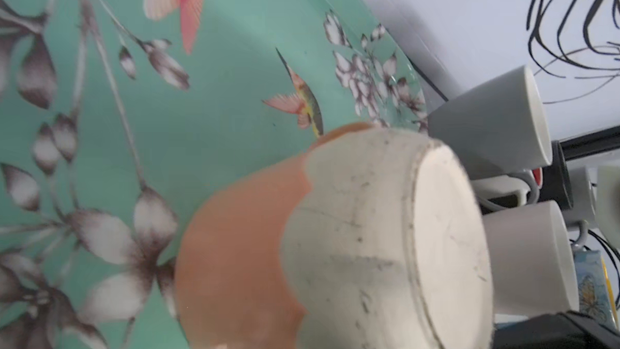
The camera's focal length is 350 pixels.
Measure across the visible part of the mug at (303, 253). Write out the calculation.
True size ≈ 11.3 cm
Edges: (184, 235), (491, 283)
Size in pixels = sqrt((491 - 184)^2 + (283 - 235)^2) = 311 px
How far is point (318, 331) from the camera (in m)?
0.094
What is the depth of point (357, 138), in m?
0.105
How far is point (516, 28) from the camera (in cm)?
39.8
